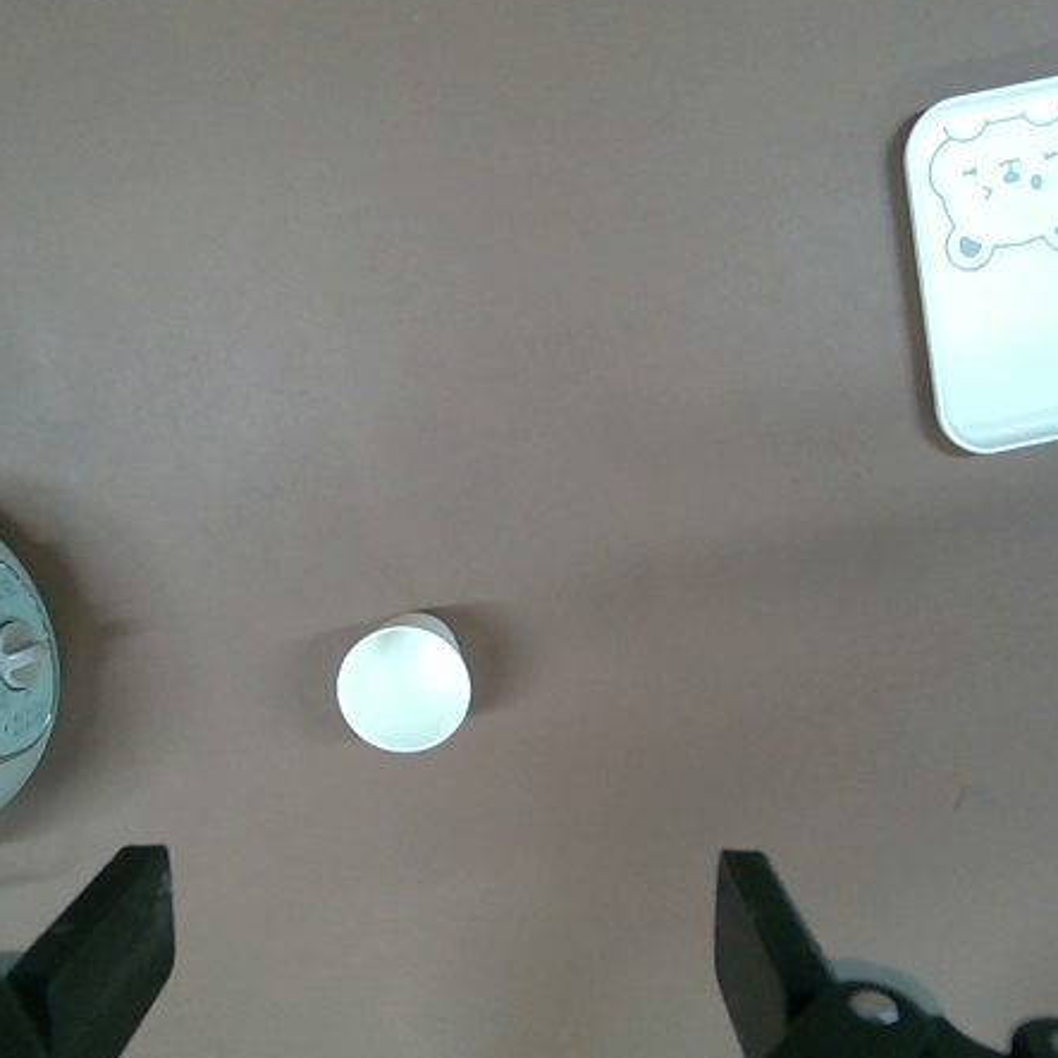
> How wide must the gripper open to fit around the cup at (x=402, y=684)?
77 mm
